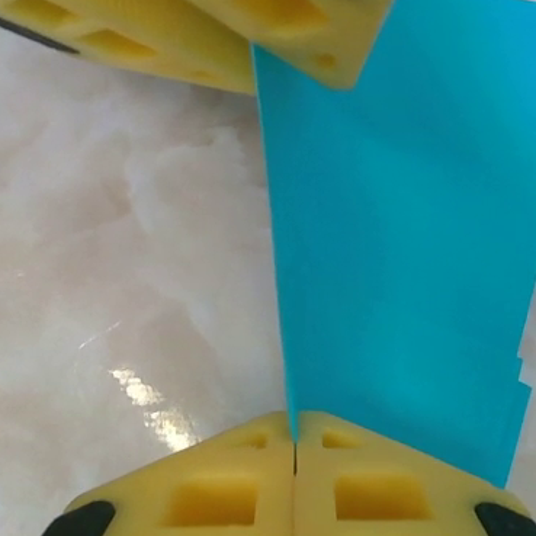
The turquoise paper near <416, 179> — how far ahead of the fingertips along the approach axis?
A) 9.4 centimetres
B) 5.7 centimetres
B
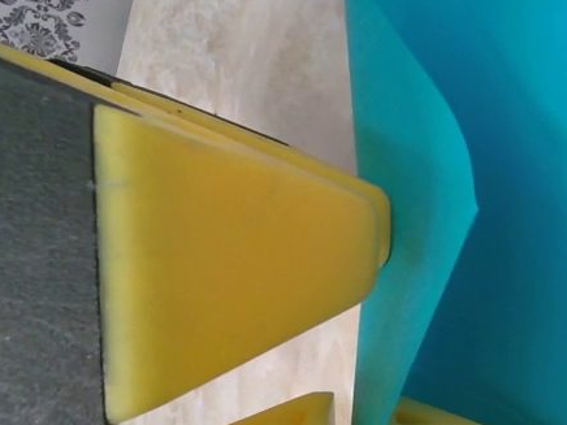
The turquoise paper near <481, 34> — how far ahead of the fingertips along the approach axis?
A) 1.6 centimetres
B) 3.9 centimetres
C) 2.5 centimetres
B
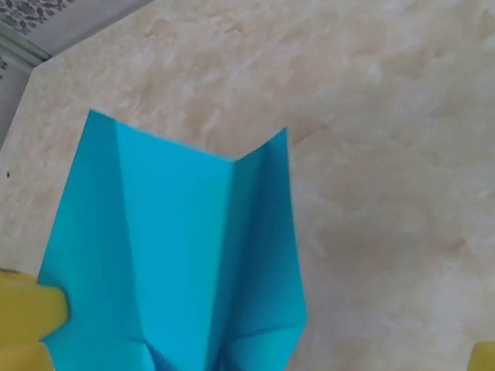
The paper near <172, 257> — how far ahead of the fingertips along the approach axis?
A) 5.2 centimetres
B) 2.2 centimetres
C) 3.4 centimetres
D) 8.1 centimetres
D
